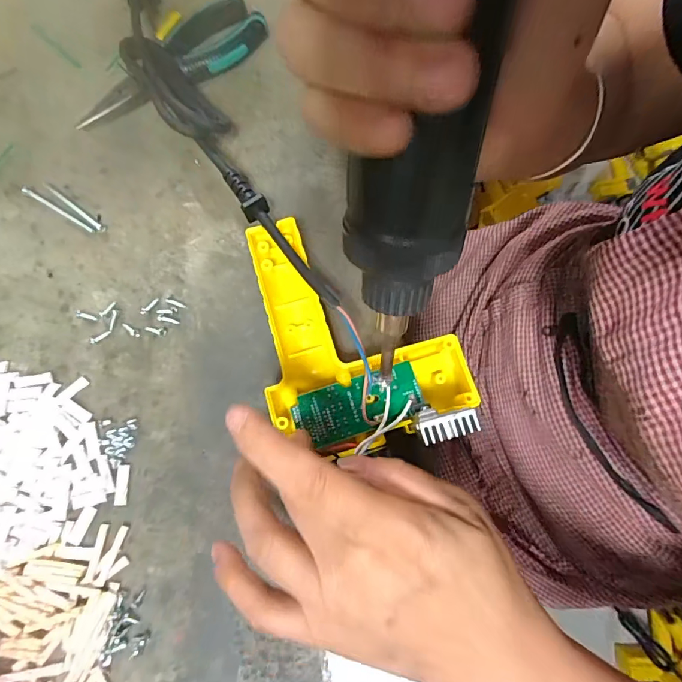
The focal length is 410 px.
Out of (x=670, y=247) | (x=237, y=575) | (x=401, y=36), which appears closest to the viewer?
(x=401, y=36)

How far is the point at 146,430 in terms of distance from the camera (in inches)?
10.21

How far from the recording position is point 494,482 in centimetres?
39.8

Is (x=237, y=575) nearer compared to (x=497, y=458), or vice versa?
(x=237, y=575)

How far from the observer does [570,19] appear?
11.2 cm

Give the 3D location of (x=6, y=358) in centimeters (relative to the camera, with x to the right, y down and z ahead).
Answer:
(-21.8, 1.2, 27.1)

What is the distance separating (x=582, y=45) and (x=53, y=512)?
328mm

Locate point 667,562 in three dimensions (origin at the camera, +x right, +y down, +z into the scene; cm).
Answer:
(26.2, 17.8, 33.3)

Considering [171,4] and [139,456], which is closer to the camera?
[139,456]

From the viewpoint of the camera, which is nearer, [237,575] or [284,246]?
[237,575]

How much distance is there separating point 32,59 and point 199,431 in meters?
0.337

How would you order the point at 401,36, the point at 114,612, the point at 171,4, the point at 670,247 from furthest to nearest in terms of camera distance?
the point at 171,4, the point at 114,612, the point at 670,247, the point at 401,36

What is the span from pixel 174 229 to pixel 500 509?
1.215ft

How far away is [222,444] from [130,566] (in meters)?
0.084

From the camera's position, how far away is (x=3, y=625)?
22.8 centimetres

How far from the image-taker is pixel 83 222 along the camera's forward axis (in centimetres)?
29.3

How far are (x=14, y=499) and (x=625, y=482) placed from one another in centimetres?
42.1

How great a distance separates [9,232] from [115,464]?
0.187 meters

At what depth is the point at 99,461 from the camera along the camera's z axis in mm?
252

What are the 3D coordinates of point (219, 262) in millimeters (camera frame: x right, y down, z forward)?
(-84, -55, 289)

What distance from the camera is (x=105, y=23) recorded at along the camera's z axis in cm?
34.0

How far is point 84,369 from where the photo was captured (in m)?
0.270

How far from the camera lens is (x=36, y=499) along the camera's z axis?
0.246m
